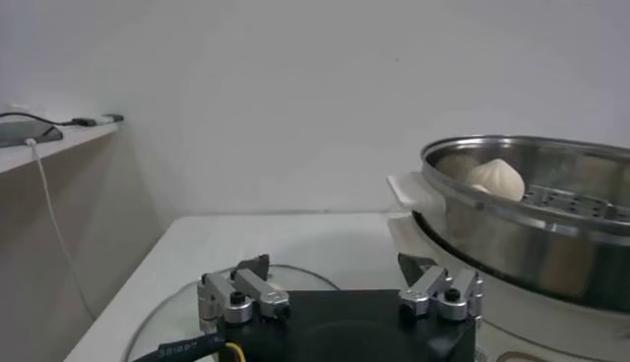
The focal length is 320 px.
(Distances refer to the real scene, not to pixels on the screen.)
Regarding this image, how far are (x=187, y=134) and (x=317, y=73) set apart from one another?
29.0 cm

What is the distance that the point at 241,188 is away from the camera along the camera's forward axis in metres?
0.707

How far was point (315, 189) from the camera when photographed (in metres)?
0.717

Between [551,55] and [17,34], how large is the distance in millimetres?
1002

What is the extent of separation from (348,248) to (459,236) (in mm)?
309

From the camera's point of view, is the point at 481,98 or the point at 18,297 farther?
the point at 18,297

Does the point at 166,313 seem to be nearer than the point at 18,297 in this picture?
Yes

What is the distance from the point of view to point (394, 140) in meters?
0.682

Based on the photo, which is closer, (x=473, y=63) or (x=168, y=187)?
(x=473, y=63)

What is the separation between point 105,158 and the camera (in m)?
0.665

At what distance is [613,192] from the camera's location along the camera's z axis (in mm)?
422

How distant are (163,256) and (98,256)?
30.1 cm

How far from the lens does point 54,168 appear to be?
2.181ft

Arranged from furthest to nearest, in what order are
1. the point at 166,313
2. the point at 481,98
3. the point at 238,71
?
1. the point at 481,98
2. the point at 238,71
3. the point at 166,313

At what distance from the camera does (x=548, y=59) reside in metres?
0.634

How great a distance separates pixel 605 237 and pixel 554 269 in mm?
41

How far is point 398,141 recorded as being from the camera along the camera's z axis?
0.684 metres

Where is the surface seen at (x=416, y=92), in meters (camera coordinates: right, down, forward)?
(0.198, -0.183, 0.647)

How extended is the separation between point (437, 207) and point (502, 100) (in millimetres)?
473

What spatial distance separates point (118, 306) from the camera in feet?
1.496

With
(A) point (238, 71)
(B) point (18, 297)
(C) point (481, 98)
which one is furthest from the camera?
(B) point (18, 297)

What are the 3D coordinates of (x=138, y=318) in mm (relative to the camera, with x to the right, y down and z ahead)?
(-243, 181, 433)

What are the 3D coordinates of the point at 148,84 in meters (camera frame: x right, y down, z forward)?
(-0.326, -0.192, 0.616)
